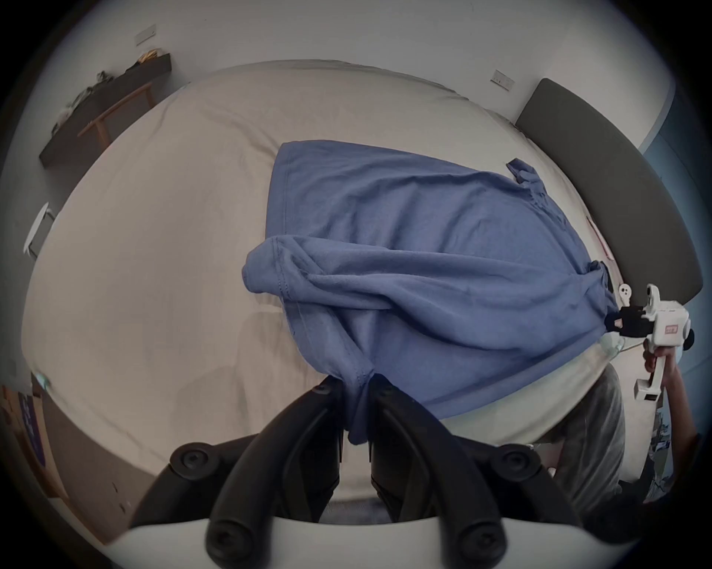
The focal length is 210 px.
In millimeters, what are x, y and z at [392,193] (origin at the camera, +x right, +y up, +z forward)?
(44, 113, 241)

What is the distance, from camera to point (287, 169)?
229 mm

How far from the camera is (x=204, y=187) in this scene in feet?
0.655

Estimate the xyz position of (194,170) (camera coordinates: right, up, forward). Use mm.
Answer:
(-228, 162, 210)

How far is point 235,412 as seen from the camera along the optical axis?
0.128 meters

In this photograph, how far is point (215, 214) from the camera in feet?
0.613

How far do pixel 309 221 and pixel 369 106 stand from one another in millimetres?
409

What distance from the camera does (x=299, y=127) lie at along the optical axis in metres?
0.285

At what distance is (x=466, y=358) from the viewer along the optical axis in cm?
17.2

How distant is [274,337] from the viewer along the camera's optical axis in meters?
0.154

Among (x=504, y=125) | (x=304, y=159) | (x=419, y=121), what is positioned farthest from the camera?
(x=504, y=125)

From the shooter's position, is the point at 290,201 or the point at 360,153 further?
the point at 360,153

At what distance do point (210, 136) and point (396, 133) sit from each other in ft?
1.120

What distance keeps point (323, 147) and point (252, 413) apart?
32.9 centimetres

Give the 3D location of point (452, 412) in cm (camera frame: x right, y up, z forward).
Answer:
(8.8, -11.6, 15.7)

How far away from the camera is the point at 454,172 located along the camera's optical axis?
0.971 feet

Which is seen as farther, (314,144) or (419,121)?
(419,121)

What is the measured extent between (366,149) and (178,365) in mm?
357

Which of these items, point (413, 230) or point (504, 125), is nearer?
point (413, 230)

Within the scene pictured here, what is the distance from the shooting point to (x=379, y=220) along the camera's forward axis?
0.717ft

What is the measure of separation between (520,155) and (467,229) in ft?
2.186

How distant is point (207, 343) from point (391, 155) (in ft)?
1.110

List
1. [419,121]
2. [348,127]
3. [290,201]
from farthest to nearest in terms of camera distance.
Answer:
[419,121] > [348,127] > [290,201]
